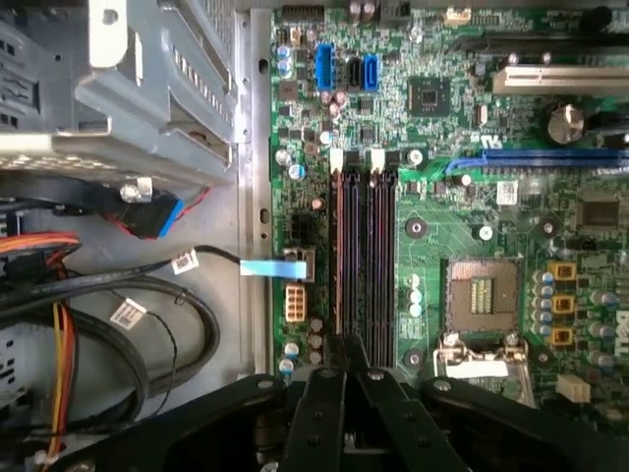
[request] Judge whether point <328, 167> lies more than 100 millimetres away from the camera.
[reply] yes
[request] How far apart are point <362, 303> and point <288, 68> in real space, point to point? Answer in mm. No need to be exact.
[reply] 132
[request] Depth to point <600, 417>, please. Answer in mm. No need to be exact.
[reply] 225
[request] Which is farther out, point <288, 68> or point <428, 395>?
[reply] point <288, 68>
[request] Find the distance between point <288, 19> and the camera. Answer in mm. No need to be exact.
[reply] 205
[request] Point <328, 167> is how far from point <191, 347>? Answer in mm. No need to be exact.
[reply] 135
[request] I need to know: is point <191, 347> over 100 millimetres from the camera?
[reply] yes
